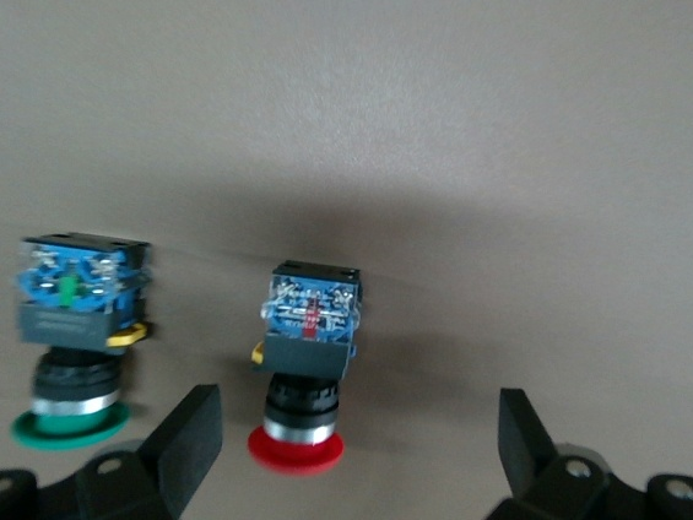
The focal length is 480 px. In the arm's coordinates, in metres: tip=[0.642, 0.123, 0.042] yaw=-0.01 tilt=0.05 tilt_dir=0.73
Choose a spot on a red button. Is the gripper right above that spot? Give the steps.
Red button: pixel (308, 361)
Where the gripper would land: (366, 355)
Error right in the picture ≈ -0.021 m
Error up in the picture ≈ 0.008 m
Picture right, in the arm's axes = (cos(yaw), sin(yaw)) = (cos(-0.01), sin(-0.01)) = (1.000, -0.010)
Picture up, in the arm's axes = (-sin(yaw), cos(yaw)) = (0.010, 1.000)
Move = error right · picture right + error up · picture up = -0.021 · (1.000, -0.010) + 0.008 · (0.010, 1.000) = (-0.021, 0.008) m
Goal = tip + move = (0.642, 0.123) + (-0.021, 0.008) = (0.621, 0.131) m
Distance to move = √((-0.021)² + 0.008²) = 0.022 m
Lined up (within 0.02 m)? 0.022 ≥ 0.02, so no
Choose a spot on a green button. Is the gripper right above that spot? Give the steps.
Green button: pixel (75, 347)
Where the gripper would land: (366, 355)
Error right in the picture ≈ -0.105 m
Error up in the picture ≈ 0.016 m
Picture right, in the arm's axes = (cos(yaw), sin(yaw)) = (cos(-0.01), sin(-0.01)) = (1.000, -0.010)
Picture up, in the arm's axes = (-sin(yaw), cos(yaw)) = (0.010, 1.000)
Move = error right · picture right + error up · picture up = -0.105 · (1.000, -0.010) + 0.016 · (0.010, 1.000) = (-0.105, 0.017) m
Goal = tip + move = (0.642, 0.123) + (-0.105, 0.017) = (0.537, 0.140) m
Distance to move = √((-0.105)² + 0.017²) = 0.106 m
Lined up (within 0.02 m)? 0.106 ≥ 0.02, so no
